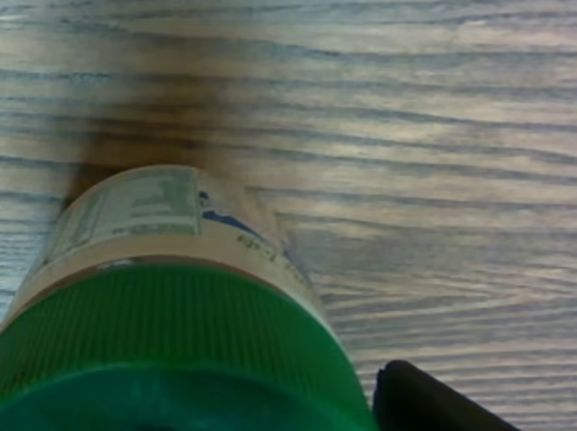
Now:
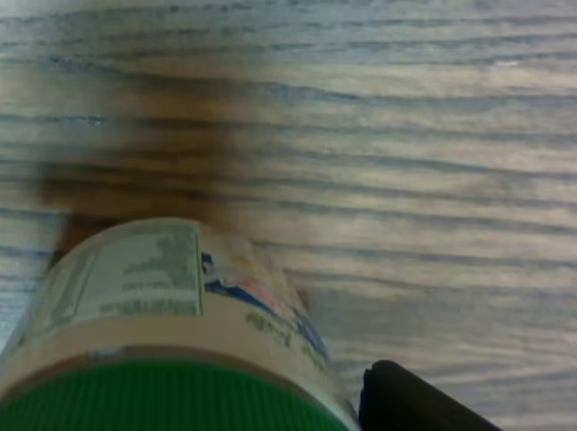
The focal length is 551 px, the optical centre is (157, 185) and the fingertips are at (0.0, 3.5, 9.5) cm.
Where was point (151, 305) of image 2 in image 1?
[156, 227]
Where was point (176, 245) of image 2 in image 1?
[177, 185]
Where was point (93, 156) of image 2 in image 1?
[102, 109]
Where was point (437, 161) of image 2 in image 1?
[412, 112]
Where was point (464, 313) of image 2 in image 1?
[435, 251]
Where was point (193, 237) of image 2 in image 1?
[192, 179]
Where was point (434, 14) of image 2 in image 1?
out of view
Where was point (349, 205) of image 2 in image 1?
[333, 153]
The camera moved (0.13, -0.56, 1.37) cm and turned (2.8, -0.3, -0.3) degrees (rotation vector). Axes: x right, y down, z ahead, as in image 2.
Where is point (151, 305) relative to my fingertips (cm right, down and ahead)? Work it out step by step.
In image 1: (156, 227)
Lens distortion: small
Corrected for the turn = (156, 227) rotated by (-2.8, 0.3, 0.3) degrees = (159, 254)
Disparity in y = 254 - 305 = -51 px
Pixels from centre = 254 - 185 = 69 px
Depth = (focal length * move down - pixels from centre * move ahead) / disparity = (551 * (-0.56) - 69 * 1.37) / (-51) = (-308.56 - 94.53) / (-51) = -403.09 / (-51) = 7.9 cm
Right of the camera = (x - centre x) * depth / focal length = (151 - 157) * 7.9 / 551 = -0.1 cm
Down from the camera = (y - centre y) * depth / focal length = (305 - 185) * 7.9 / 551 = 1.7 cm
Offset = (right, down, depth) - fingertips = (-0.1, 1.7, 7.9) - (0.0, 3.5, 9.5) = (-0.1, -1.8, -1.6) cm
Between the fingers? no
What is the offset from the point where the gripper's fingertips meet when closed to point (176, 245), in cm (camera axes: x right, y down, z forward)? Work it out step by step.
In image 1: (177, 185)
Lens distortion: small
Corrected for the turn = (177, 185) rotated by (-2.8, 0.3, 0.3) degrees = (180, 212)
Disparity in y = 212 - 245 = -33 px
Pixels from centre = 212 - 185 = 27 px
Depth = (focal length * move down - pixels from centre * move ahead) / disparity = (551 * (-0.56) - 27 * 1.37) / (-33) = (-308.56 - 36.99) / (-33) = -345.55 / (-33) = 10.5 cm
Right of the camera = (x - centre x) * depth / focal length = (176 - 157) * 10.5 / 551 = 0.4 cm
Down from the camera = (y - centre y) * depth / focal length = (245 - 185) * 10.5 / 551 = 1.1 cm
Offset = (right, down, depth) - fingertips = (0.4, 1.1, 10.5) - (0.0, 3.5, 9.5) = (0.4, -2.4, 1.0) cm
Between the fingers? no
